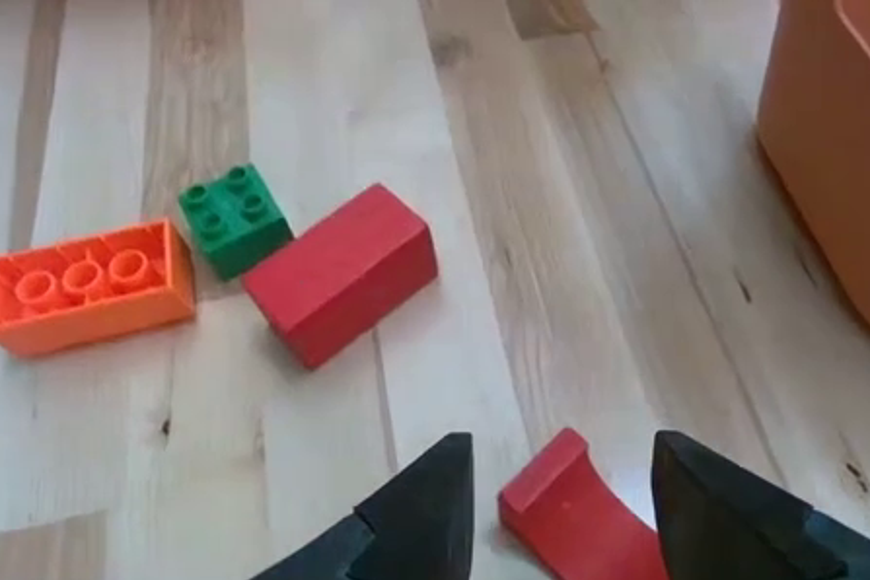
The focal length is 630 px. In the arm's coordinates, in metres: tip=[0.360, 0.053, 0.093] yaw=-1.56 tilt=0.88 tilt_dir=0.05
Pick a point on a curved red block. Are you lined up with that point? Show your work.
Curved red block: pixel (592, 542)
Spot straight below the gripper: (547, 567)
Offset right in the image ≈ 0.013 m
Offset up in the image ≈ 0.008 m
Image right, in the arm's axes = (cos(yaw), sin(yaw)) = (cos(-1.56), sin(-1.56)) = (0.011, -1.000)
Image up, in the arm's axes = (-sin(yaw), cos(yaw)) = (1.000, 0.011)
Move = offset right × image right + offset up × image up = 0.013 × (0.011, -1.000) + 0.008 × (1.000, 0.011) = (0.008, -0.013) m
New position = tip + move = (0.360, 0.053) + (0.008, -0.013) = (0.368, 0.040) m
Length of the move = √(0.008² + (-0.013)²) = 0.015 m
Lined up (within 0.02 m)? 0.015 < 0.02, so yes
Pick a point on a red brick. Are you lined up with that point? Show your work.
Red brick: pixel (343, 273)
Spot straight below the gripper: (547, 567)
Offset right in the image ≈ -0.065 m
Offset up in the image ≈ 0.090 m
Image right, in the arm's axes = (cos(yaw), sin(yaw)) = (cos(-1.56), sin(-1.56)) = (0.011, -1.000)
Image up, in the arm's axes = (-sin(yaw), cos(yaw)) = (1.000, 0.011)
Move = offset right × image right + offset up × image up = -0.065 × (0.011, -1.000) + 0.090 × (1.000, 0.011) = (0.089, 0.066) m
New position = tip + move = (0.360, 0.053) + (0.089, 0.066) = (0.449, 0.119) m
Length of the move = √(0.089² + 0.066²) = 0.111 m
Lined up (within 0.02 m)? 0.111 ≥ 0.02, so no
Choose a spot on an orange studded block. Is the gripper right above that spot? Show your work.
Orange studded block: pixel (86, 287)
Spot straight below the gripper: (547, 567)
Offset right in the image ≈ -0.157 m
Offset up in the image ≈ 0.091 m
Image right, in the arm's axes = (cos(yaw), sin(yaw)) = (cos(-1.56), sin(-1.56)) = (0.011, -1.000)
Image up, in the arm's axes = (-sin(yaw), cos(yaw)) = (1.000, 0.011)
Move = offset right × image right + offset up × image up = -0.157 × (0.011, -1.000) + 0.091 × (1.000, 0.011) = (0.089, 0.158) m
New position = tip + move = (0.360, 0.053) + (0.089, 0.158) = (0.449, 0.211) m
Length of the move = √(0.089² + 0.158²) = 0.181 m
Lined up (within 0.02 m)? 0.181 ≥ 0.02, so no
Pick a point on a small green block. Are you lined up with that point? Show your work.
Small green block: pixel (232, 217)
Spot straight below the gripper: (547, 567)
Offset right in the image ≈ -0.113 m
Offset up in the image ≈ 0.123 m
Image right, in the arm's axes = (cos(yaw), sin(yaw)) = (cos(-1.56), sin(-1.56)) = (0.011, -1.000)
Image up, in the arm's axes = (-sin(yaw), cos(yaw)) = (1.000, 0.011)
Move = offset right × image right + offset up × image up = -0.113 × (0.011, -1.000) + 0.123 × (1.000, 0.011) = (0.122, 0.114) m
New position = tip + move = (0.360, 0.053) + (0.122, 0.114) = (0.482, 0.167) m
Length of the move = √(0.122² + 0.114²) = 0.167 m
Lined up (within 0.02 m)? 0.167 ≥ 0.02, so no
